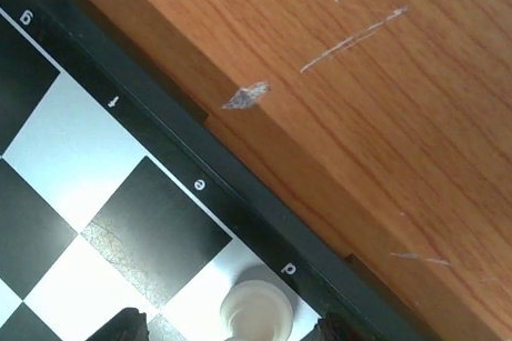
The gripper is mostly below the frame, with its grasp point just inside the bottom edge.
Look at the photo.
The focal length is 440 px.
How far is the white pawn at [257, 311] in front of your fingers, counting only the gripper's forward direction?
Answer:
1.0 cm.
Could you work out how far sideways the hand has to go to line up with the white pawn at [257, 311]?
Answer:
Right 0.5 cm.
